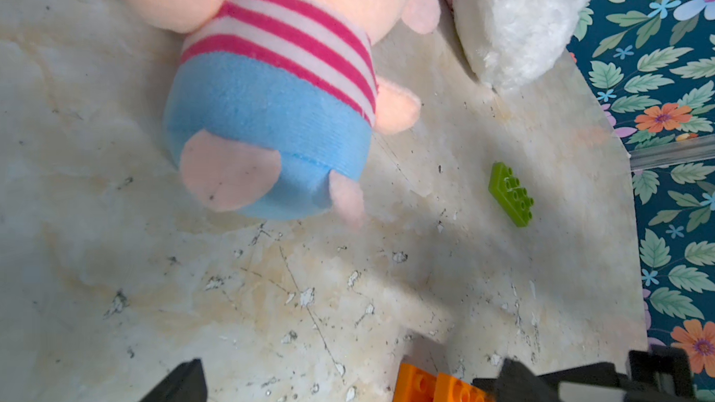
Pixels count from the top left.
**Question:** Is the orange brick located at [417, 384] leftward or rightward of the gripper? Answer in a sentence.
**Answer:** To grasp the orange brick located at [417, 384], the jaws have to slide right.

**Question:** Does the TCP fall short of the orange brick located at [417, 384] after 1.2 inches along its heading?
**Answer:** yes

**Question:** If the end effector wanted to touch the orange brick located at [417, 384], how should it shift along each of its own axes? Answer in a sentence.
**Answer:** The fingertips will meet the orange brick located at [417, 384] after a gripper-frame move of 1.5 inches to the right, 4.5 inches down and 3.0 inches forward.

